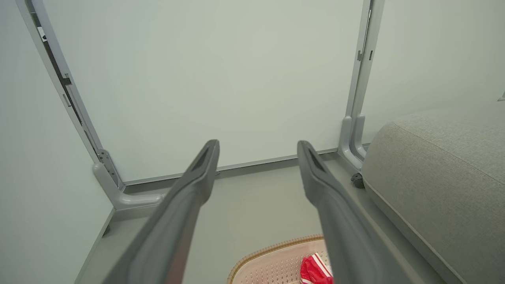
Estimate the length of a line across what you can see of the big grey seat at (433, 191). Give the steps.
Real span ≈ 42.1 cm
Edges: (433, 110), (433, 267)
Span in pixels = 267 - 110 = 157 px
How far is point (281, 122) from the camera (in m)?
0.78
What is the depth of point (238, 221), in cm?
66.4
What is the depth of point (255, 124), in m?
0.76
